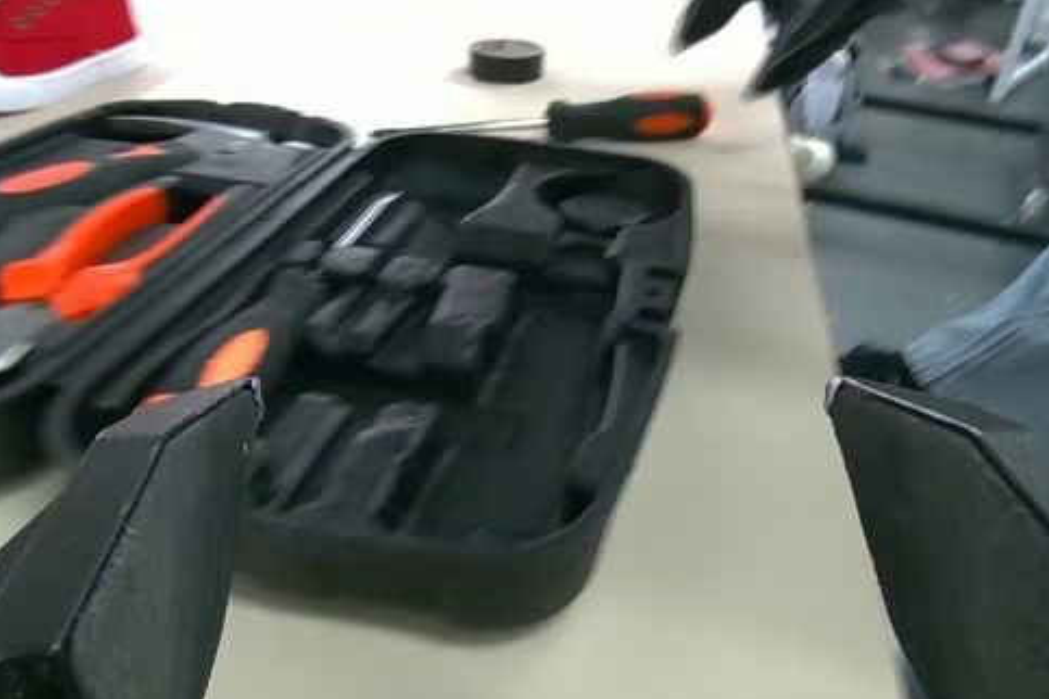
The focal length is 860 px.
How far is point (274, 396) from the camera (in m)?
0.240
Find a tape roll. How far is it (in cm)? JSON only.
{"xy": [494, 59], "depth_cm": 52.3}
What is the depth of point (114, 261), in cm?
28.5
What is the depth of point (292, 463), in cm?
20.7
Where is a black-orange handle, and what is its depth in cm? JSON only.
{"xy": [648, 113], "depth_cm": 43.8}
